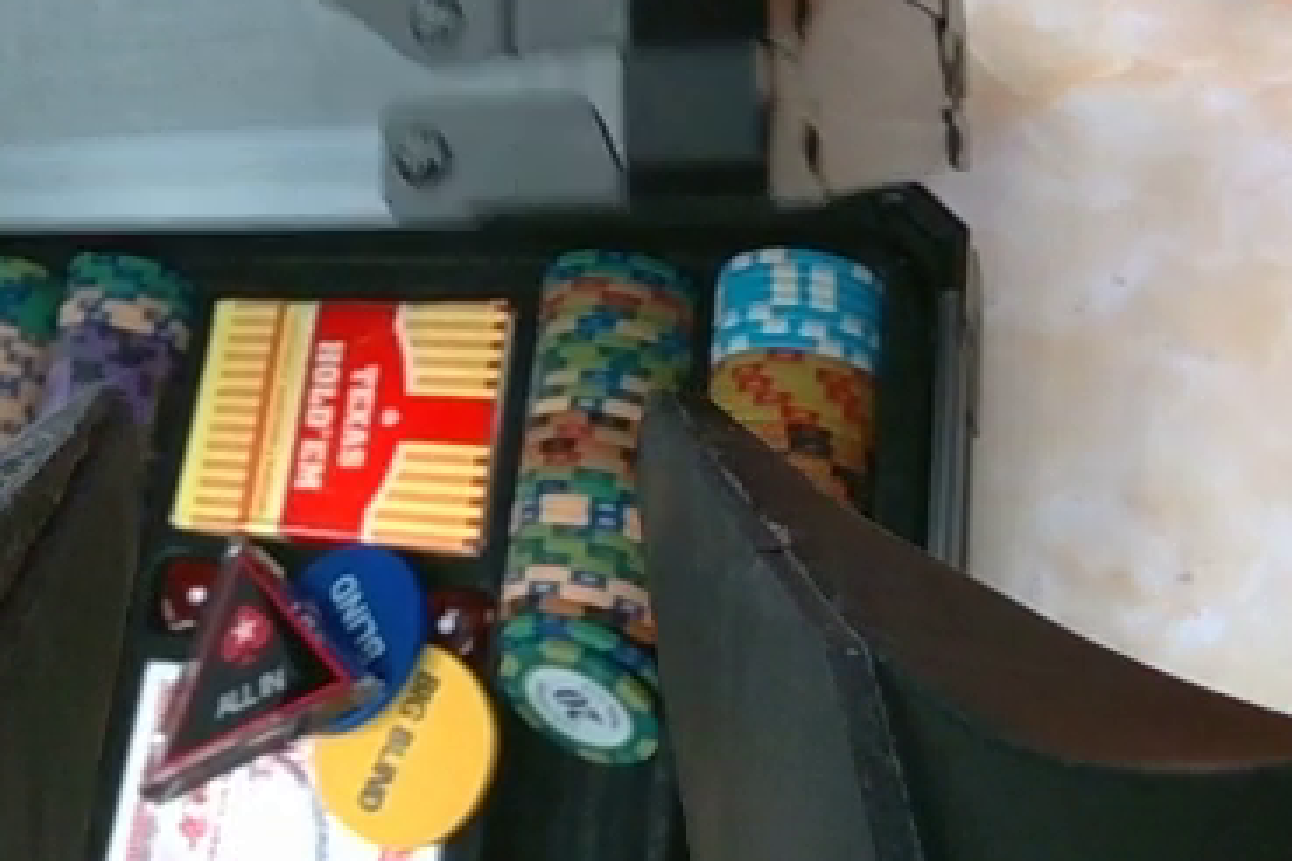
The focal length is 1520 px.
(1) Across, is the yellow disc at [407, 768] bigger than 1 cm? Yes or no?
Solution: yes
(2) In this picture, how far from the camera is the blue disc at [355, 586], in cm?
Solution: About 38.0 cm from the camera.
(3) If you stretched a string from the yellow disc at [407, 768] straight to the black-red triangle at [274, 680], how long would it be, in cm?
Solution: Estimated: 4.0 cm.
